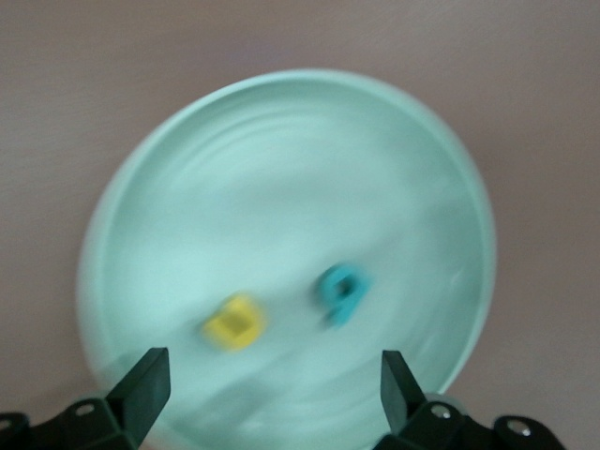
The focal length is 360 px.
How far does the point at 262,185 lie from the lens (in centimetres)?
18.1

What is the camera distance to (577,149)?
0.232 m

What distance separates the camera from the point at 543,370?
253mm

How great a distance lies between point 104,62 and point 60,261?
0.307 ft

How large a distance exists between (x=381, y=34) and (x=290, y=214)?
106 mm

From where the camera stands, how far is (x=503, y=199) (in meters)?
0.223

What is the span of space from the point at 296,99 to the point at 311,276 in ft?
0.296

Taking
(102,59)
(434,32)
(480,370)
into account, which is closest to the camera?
(102,59)

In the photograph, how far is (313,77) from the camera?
15.8cm

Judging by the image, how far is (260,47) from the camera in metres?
0.176

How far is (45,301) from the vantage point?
169 mm

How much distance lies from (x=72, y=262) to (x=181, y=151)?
75 mm

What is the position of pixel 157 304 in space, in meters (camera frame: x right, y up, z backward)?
(-0.070, -0.038, -0.175)

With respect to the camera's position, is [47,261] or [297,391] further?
[297,391]

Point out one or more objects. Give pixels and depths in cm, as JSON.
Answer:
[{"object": "teal letter", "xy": [341, 292], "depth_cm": 20.0}, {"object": "yellow letter", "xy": [235, 321], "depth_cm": 18.5}, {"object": "green plate", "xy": [281, 187], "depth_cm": 18.4}]

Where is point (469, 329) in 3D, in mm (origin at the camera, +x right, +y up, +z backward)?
(94, -58, -203)

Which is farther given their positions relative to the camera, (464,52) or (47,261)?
(464,52)

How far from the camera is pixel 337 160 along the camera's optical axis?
18.7 cm
